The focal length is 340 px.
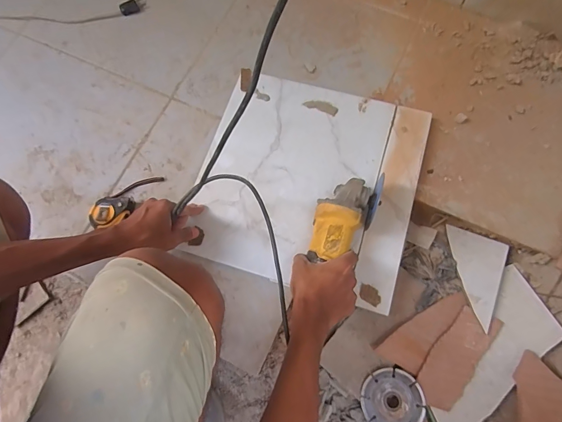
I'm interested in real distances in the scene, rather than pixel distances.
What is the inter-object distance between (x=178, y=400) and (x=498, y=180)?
669 millimetres

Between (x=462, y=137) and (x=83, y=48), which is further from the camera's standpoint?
(x=83, y=48)

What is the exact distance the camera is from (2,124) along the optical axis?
72.4 cm

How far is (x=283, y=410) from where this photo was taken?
0.358m

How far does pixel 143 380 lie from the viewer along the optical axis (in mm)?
259

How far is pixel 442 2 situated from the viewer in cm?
80.9

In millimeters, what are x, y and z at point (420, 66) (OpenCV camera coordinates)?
(302, -313, 743)

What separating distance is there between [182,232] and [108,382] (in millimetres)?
317

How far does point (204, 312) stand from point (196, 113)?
0.521 meters

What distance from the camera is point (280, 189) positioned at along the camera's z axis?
653mm

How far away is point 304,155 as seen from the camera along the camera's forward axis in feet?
2.195

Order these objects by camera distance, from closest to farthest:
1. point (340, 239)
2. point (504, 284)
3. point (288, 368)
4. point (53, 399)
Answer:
point (53, 399) < point (288, 368) < point (340, 239) < point (504, 284)

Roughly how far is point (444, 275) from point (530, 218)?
19.8cm

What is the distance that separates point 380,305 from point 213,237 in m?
0.313

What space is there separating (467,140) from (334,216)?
14.06 inches

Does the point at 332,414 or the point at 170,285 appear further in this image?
the point at 332,414

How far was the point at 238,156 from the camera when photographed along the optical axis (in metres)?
0.664

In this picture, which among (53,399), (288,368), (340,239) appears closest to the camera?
(53,399)

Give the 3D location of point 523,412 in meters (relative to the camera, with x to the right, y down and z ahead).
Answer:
(0.360, 0.298, 0.507)

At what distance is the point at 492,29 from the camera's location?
779mm

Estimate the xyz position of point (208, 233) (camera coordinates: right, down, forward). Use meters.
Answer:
(-0.133, 0.041, 0.626)

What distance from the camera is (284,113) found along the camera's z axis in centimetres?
69.7

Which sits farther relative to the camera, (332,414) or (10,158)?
(10,158)
